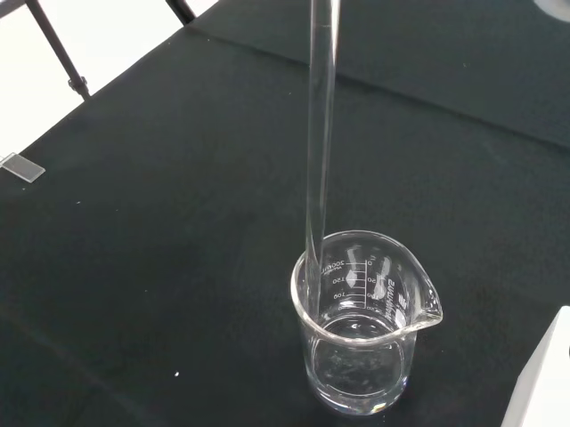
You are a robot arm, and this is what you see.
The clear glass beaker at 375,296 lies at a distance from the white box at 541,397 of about 11.4 cm.
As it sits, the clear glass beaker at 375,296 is 9.3 cm tall.
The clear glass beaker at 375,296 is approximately 7.1 cm in width.
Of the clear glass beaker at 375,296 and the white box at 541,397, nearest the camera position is the white box.
